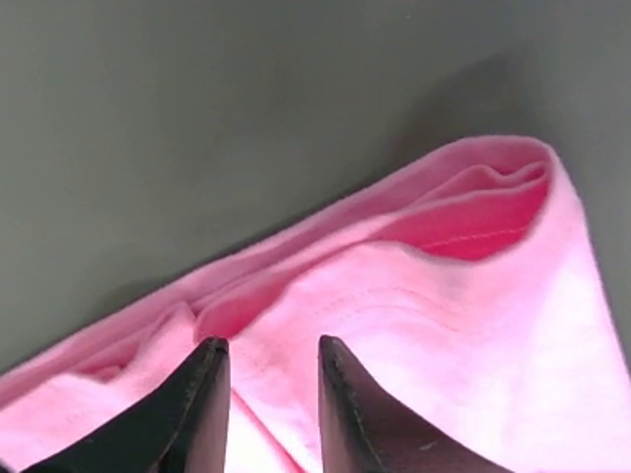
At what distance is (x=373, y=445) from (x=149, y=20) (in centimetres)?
10.3

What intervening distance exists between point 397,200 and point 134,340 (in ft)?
0.265

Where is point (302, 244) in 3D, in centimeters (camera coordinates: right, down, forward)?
(-0.4, 0.2, 16.9)

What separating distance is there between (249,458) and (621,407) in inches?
4.99

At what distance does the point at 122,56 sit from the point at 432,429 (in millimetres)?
103

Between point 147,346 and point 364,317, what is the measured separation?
0.191 feet

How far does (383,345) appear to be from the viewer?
17.3 centimetres

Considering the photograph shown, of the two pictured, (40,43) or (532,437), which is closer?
(40,43)

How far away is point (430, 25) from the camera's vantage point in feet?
0.494

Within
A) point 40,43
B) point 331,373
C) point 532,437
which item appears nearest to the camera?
point 331,373

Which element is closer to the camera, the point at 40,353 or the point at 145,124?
the point at 145,124

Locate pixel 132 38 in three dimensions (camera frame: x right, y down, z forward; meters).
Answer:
(-0.040, -0.043, 0.140)

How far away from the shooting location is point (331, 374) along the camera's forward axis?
0.115 meters

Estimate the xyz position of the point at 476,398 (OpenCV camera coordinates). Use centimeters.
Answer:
(4.3, 4.3, 17.2)

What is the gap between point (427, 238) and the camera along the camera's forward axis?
0.158 meters

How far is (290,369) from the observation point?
0.177m

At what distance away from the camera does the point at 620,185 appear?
0.179 m

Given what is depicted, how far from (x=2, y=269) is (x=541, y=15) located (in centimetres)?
14.6

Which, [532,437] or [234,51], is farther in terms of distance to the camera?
[532,437]

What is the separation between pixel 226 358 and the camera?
0.134m

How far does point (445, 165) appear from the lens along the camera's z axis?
0.161 meters

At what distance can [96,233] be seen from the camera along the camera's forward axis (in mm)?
161

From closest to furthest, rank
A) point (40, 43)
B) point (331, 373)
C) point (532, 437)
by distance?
1. point (331, 373)
2. point (40, 43)
3. point (532, 437)
